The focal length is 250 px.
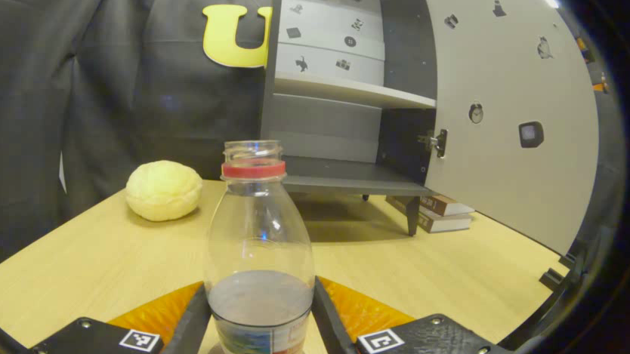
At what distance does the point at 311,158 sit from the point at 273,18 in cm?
41.7

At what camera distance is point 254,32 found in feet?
2.220

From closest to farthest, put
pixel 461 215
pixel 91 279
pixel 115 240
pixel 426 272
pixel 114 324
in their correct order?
pixel 114 324 < pixel 91 279 < pixel 115 240 < pixel 426 272 < pixel 461 215

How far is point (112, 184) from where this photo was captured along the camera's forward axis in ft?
2.126

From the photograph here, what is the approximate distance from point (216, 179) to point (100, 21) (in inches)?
34.83

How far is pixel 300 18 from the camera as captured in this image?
58.9 centimetres

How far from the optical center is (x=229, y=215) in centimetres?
11.0

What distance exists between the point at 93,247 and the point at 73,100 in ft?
2.267

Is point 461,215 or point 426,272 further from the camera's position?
point 461,215

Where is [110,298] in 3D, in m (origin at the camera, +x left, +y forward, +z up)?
(0.245, 0.187, -0.189)

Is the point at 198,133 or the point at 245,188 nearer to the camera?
the point at 245,188

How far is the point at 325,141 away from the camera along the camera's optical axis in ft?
2.229

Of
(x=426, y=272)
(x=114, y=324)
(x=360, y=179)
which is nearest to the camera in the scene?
(x=114, y=324)

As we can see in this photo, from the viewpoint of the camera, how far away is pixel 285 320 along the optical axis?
0.356 feet

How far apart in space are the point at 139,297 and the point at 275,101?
0.587m

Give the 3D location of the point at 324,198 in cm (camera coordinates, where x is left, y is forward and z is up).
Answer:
(-3.0, 73.3, -7.6)

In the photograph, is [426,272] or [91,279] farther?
[426,272]

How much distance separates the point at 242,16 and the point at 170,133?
0.554 metres

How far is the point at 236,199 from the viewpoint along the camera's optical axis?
0.111m

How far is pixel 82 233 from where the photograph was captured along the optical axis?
0.283 meters

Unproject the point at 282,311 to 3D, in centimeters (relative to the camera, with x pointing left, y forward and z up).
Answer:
(1.2, 10.8, -8.0)

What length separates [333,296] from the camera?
12.5 cm

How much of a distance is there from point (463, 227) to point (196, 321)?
709 mm
